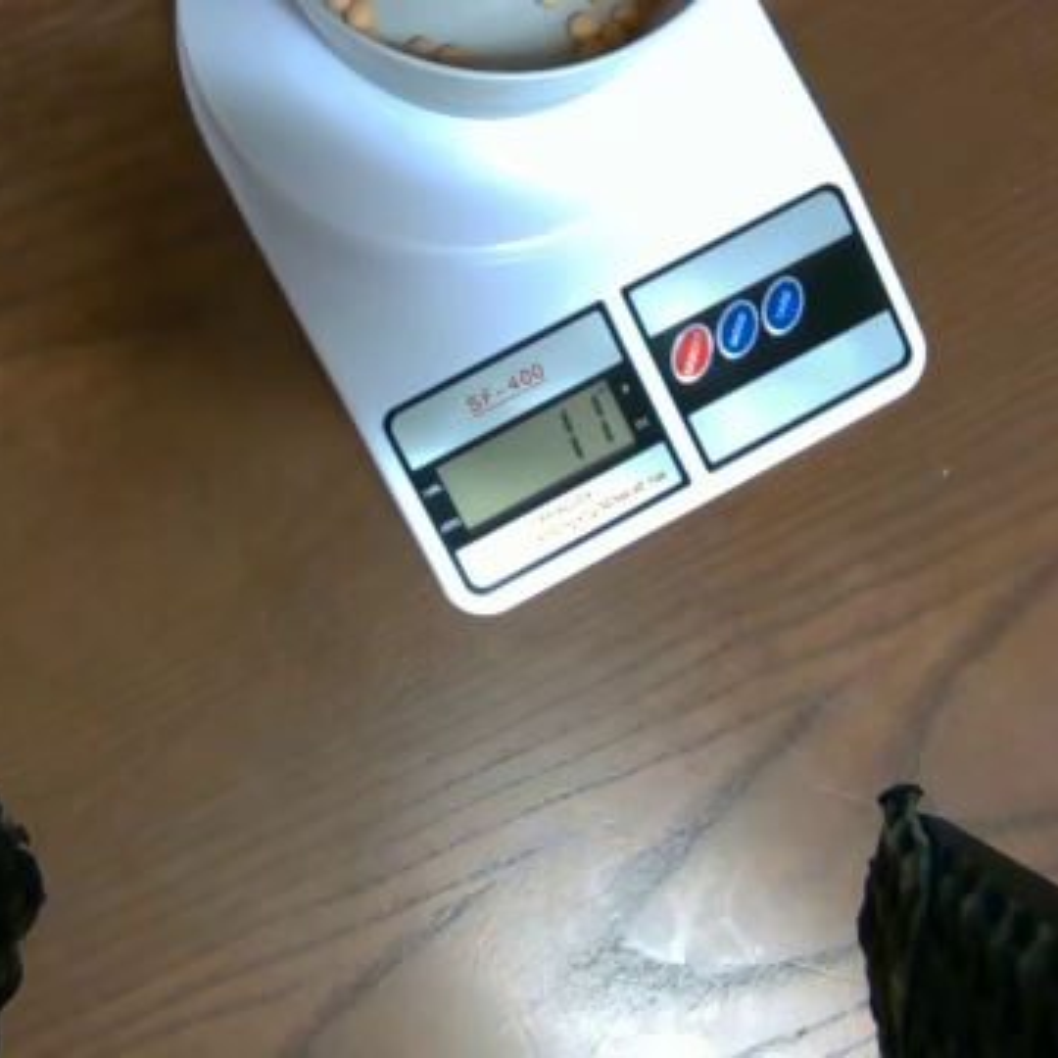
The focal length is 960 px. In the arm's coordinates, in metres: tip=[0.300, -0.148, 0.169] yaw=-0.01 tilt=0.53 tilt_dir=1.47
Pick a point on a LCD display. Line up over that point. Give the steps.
LCD display: pixel (545, 448)
Going straight down, the gripper lands at: (422, 692)
Gap right in the image ≈ 0.031 m
Gap up in the image ≈ 0.067 m
Image right, in the arm's axes = (cos(yaw), sin(yaw)) = (cos(-0.01), sin(-0.01)) = (1.000, -0.010)
Image up, in the arm's axes = (-sin(yaw), cos(yaw)) = (0.010, 1.000)
Move = gap right × image right + gap up × image up = 0.031 × (1.000, -0.010) + 0.067 × (0.010, 1.000) = (0.032, 0.067) m
New position = tip + move = (0.300, -0.148) + (0.032, 0.067) = (0.332, -0.081) m
Length of the move = √(0.032² + 0.067²) = 0.074 m
Lined up before moving (within 0.02 m)? 0.074 ≥ 0.02, so no
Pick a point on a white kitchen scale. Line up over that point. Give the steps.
White kitchen scale: pixel (509, 265)
Going straight down, the gripper lands at: (422, 692)
Gap right in the image ≈ 0.021 m
Gap up in the image ≈ 0.114 m
Image right, in the arm's axes = (cos(yaw), sin(yaw)) = (cos(-0.01), sin(-0.01)) = (1.000, -0.010)
Image up, in the arm's axes = (-sin(yaw), cos(yaw)) = (0.010, 1.000)
Move = gap right × image right + gap up × image up = 0.021 × (1.000, -0.010) + 0.114 × (0.010, 1.000) = (0.022, 0.114) m
New position = tip + move = (0.300, -0.148) + (0.022, 0.114) = (0.322, -0.034) m
Length of the move = √(0.022² + 0.114²) = 0.116 m
Lined up before moving (within 0.02 m)? 0.116 ≥ 0.02, so no
